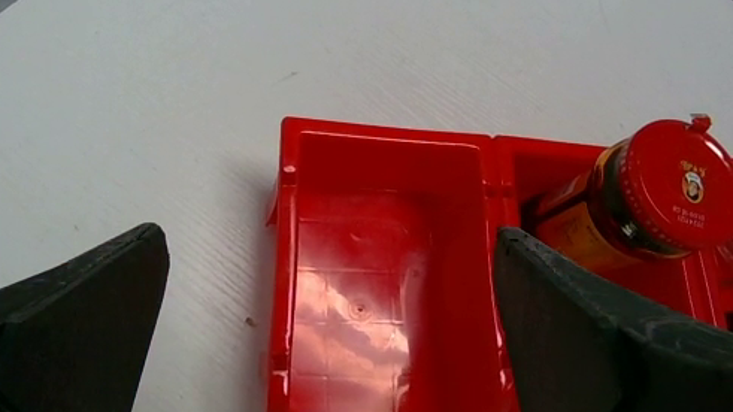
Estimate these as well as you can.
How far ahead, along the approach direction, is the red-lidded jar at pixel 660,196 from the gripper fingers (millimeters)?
About 82 millimeters, forward only.
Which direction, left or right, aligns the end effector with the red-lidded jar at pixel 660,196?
The answer is right.
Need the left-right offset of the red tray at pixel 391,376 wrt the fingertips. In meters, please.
Should be 0.03 meters to the right.
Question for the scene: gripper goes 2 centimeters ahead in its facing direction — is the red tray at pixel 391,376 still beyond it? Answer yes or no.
yes
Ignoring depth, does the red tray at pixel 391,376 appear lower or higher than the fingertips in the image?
In the image, the red tray at pixel 391,376 appears lower than the fingertips.
